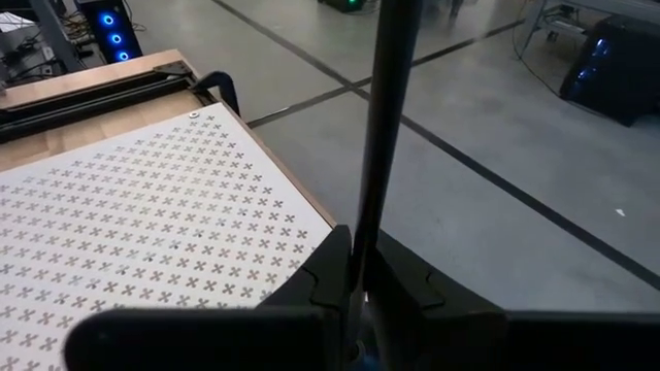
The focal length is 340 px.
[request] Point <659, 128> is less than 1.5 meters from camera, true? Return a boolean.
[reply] false
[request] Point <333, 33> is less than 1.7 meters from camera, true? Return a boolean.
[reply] false
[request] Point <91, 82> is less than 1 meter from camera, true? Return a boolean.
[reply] true
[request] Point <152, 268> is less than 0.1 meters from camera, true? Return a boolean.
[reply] false
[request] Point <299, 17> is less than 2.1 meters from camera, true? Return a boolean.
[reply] false
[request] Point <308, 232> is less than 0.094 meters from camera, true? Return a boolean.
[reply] false
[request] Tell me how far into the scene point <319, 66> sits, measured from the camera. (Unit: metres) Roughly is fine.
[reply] 2.5 meters
